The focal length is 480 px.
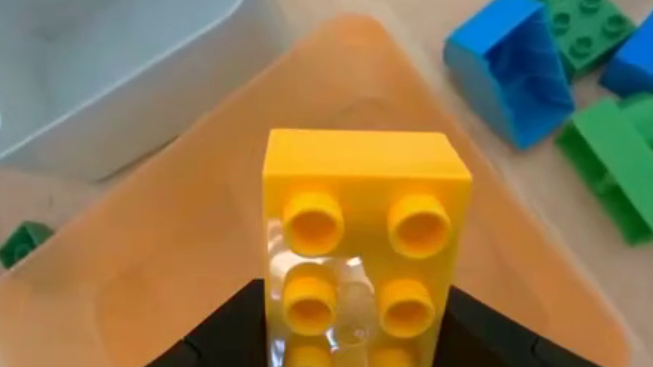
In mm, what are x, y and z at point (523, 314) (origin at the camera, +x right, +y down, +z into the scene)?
(94, 63, 233)

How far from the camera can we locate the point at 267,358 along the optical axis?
0.284ft

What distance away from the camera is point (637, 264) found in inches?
8.92

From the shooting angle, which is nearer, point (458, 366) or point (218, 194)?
point (458, 366)

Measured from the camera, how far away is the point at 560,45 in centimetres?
24.2

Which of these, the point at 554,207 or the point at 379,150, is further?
the point at 554,207

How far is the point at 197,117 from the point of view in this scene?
296mm

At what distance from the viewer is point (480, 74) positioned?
21.9cm

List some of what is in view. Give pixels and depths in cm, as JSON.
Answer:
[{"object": "yellow brick", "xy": [359, 308], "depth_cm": 8.4}]

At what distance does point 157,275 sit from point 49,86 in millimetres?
165

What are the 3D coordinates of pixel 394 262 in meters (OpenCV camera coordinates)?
(0.011, 0.013, 0.080)

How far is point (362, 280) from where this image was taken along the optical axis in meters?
0.081

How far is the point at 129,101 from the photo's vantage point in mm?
244

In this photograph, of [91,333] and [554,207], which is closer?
[554,207]

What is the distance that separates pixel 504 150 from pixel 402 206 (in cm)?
19.7

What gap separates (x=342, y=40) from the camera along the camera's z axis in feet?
0.935

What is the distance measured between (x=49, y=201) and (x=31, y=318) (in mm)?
82

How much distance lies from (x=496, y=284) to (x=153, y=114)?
0.205 metres
